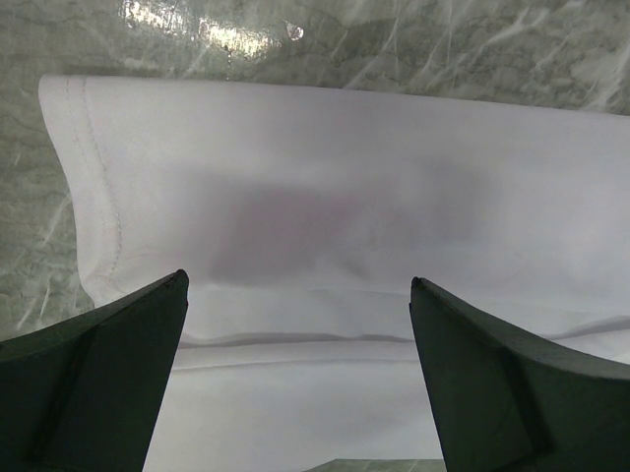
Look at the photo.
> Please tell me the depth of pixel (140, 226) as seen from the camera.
7.4 in or so.
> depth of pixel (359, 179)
The camera is 7.3 in from pixel (359, 179).
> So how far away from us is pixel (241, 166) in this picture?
Somewhere near 7.1 in.
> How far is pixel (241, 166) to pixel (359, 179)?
Close to 2.2 in.
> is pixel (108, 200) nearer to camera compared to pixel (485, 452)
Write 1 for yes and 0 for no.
0
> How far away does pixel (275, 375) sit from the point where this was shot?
About 9.0 in.
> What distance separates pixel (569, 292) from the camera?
The depth is 8.5 in.
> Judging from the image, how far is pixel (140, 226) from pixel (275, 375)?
Close to 4.5 in.
